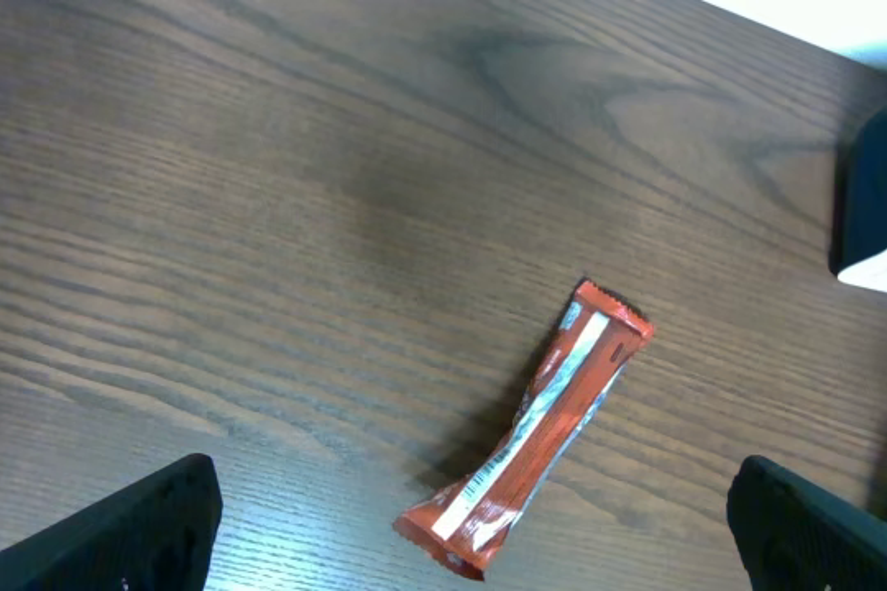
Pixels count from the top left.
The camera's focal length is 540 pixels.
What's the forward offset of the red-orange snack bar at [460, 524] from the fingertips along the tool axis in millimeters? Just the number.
111
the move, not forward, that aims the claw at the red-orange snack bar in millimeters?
6 to the left and 140 down
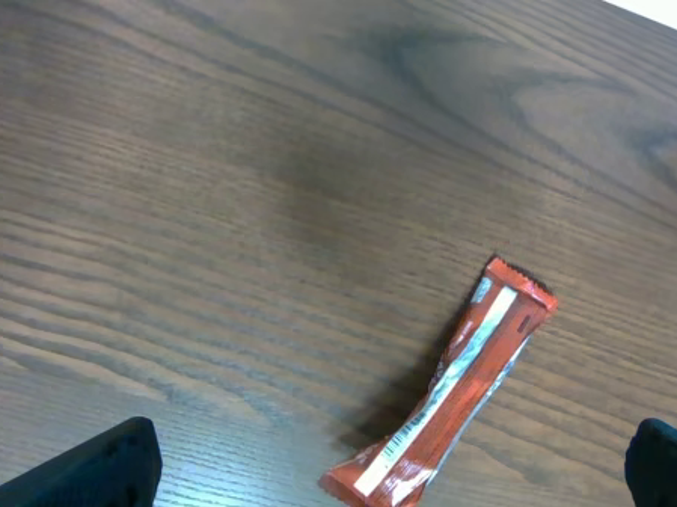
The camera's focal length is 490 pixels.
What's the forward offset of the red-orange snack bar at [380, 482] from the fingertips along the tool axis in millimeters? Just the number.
111
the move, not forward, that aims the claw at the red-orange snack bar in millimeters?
6 to the left and 140 down
